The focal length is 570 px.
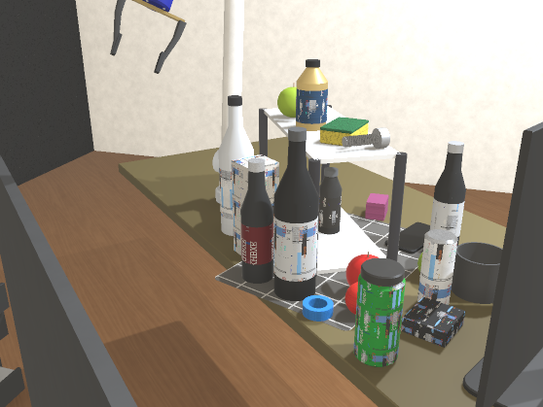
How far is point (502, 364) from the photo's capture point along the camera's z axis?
60.1 cm

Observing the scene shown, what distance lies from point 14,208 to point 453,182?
80.5cm

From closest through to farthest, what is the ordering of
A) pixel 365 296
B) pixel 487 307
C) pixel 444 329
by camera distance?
1. pixel 365 296
2. pixel 444 329
3. pixel 487 307

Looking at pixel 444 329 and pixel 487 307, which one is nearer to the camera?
pixel 444 329

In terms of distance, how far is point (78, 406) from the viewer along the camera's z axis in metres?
0.716

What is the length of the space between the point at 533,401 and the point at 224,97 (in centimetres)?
91.4

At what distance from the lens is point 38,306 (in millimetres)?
921

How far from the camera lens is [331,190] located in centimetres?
120.0

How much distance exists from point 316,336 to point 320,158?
310mm

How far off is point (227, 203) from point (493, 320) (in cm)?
74.9

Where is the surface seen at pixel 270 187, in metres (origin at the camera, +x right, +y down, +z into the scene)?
(-0.003, -0.030, 1.102)

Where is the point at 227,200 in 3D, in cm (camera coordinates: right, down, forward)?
(-9.6, -0.6, 122.2)

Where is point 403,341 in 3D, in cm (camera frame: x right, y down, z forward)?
(20.7, 21.7, 88.7)

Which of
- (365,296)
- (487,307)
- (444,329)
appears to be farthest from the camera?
(487,307)

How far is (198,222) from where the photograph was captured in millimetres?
1316

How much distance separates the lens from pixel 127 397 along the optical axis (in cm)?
51.0

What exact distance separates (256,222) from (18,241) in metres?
0.429

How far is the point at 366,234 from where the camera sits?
4.118 ft

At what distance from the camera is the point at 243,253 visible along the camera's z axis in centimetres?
104.4

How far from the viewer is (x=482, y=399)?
1.931 ft

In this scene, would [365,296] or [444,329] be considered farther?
[444,329]

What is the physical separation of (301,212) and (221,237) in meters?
0.353
